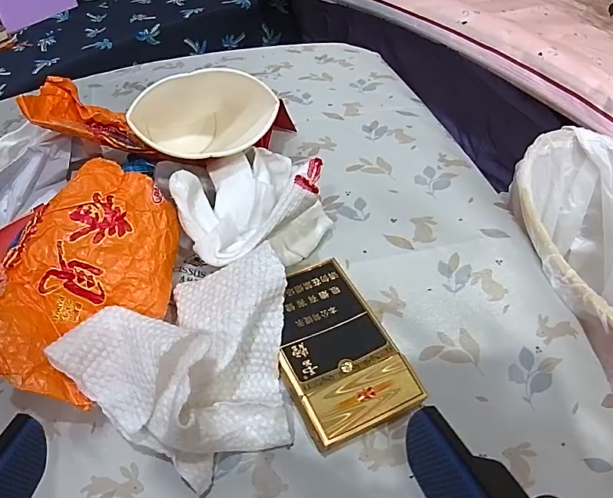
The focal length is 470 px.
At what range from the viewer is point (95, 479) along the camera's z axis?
181 millimetres

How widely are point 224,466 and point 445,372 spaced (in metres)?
0.118

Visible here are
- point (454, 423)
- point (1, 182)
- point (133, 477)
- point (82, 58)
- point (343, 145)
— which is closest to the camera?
point (133, 477)

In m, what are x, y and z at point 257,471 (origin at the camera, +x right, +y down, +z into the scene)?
(-0.019, 0.098, 0.191)

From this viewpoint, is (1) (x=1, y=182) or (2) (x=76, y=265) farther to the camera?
(1) (x=1, y=182)

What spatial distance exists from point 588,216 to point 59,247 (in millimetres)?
454

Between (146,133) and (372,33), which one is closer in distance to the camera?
(146,133)

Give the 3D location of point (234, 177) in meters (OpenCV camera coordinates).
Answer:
(-0.040, -0.041, 0.267)

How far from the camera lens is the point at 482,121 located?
681 mm

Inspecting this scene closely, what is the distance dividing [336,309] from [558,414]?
131 millimetres

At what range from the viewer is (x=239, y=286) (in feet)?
0.702

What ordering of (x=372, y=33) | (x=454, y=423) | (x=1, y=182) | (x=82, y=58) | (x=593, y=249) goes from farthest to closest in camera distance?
(x=372, y=33), (x=82, y=58), (x=593, y=249), (x=1, y=182), (x=454, y=423)

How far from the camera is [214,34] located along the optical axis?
746 millimetres

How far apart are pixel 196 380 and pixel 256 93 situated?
16.7cm

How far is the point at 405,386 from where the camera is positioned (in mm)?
210

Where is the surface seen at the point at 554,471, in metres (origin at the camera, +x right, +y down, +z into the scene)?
(0.124, 0.102, 0.187)

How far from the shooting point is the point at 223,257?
0.758 feet

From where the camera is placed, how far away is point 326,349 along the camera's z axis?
8.75 inches

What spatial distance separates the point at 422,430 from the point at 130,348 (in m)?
0.130

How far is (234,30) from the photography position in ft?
2.514

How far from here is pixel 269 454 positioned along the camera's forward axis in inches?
7.74

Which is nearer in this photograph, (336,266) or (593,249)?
(336,266)

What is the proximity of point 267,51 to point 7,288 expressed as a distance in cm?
39.9
